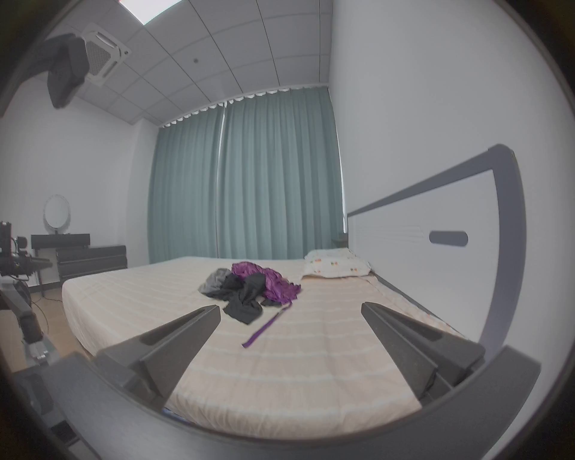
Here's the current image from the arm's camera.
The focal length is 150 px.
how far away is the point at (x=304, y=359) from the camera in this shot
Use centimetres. Close to 30 centimetres.
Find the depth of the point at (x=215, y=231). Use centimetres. 207 centimetres, roughly.
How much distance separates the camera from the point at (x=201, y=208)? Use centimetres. It's about 210 centimetres away.
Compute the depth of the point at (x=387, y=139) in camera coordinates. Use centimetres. 62 centimetres or so.
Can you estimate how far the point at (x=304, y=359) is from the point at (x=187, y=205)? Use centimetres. That's roughly 253 centimetres.
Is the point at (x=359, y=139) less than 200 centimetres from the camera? Yes
